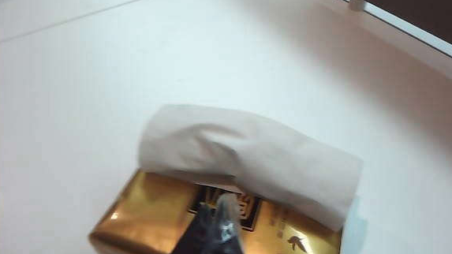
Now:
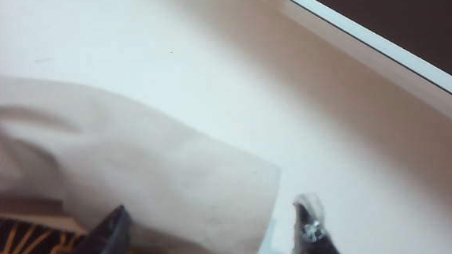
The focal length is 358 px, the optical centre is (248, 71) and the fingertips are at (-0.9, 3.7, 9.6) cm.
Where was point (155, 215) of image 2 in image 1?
[290, 184]
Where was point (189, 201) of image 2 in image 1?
[309, 177]
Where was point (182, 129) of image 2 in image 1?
[301, 136]
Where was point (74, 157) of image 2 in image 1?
[246, 152]
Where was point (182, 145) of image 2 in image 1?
[303, 146]
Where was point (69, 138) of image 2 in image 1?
[241, 141]
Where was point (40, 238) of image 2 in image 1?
[223, 196]
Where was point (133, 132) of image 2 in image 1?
[275, 138]
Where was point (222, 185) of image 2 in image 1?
[326, 169]
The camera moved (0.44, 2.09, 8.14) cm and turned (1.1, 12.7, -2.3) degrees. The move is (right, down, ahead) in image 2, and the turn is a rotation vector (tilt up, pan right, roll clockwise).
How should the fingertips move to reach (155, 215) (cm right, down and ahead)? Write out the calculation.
In image 1: (290, 184)
Lens distortion: small
Corrected for the turn = (290, 184) rotated by (-1.1, -12.7, 2.3) degrees = (206, 192)
Parallax in x = 206 − 155 = 51 px
Pixels from centre = 206 − 248 = -42 px
Depth = (focal length × move right − pixels from centre × move ahead) / parallax = (358 × 0.44 − (-42) × 8.14) / 51 = (157.52 − (-341.88)) / 51 = 499.4 / 51 = 9.8 cm
Right of the camera = (x − centre x) × depth / focal length = (155 − 248) × 9.8 / 358 = -2.5 cm
Down from the camera = (y − centre y) × depth / focal length = (215 − 71) × 9.8 / 358 = 3.9 cm
Offset = (right, down, depth) − fingertips = (-2.5, 3.9, 9.8) − (-0.9, 3.7, 9.6) = (-1.6, 0.2, 0.2) cm
Between the fingers? yes
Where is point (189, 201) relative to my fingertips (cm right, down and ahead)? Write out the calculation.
In image 1: (309, 177)
Lens distortion: small
Corrected for the turn = (309, 177) rotated by (-1.1, -12.7, 2.3) degrees = (225, 184)
Parallax in x = 225 − 189 = 36 px
Pixels from centre = 225 − 248 = -23 px
Depth = (focal length × move right − pixels from centre × move ahead) / parallax = (358 × 0.44 − (-23) × 8.14) / 36 = (157.52 − (-187.22)) / 36 = 344.74 / 36 = 9.6 cm
Right of the camera = (x − centre x) × depth / focal length = (189 − 248) × 9.6 / 358 = -1.6 cm
Down from the camera = (y − centre y) × depth / focal length = (201 − 71) × 9.6 / 358 = 3.5 cm
Offset = (right, down, depth) − fingertips = (-1.6, 3.5, 9.6) − (-0.9, 3.7, 9.6) = (-0.7, -0.2, 0.0) cm
Between the fingers? yes
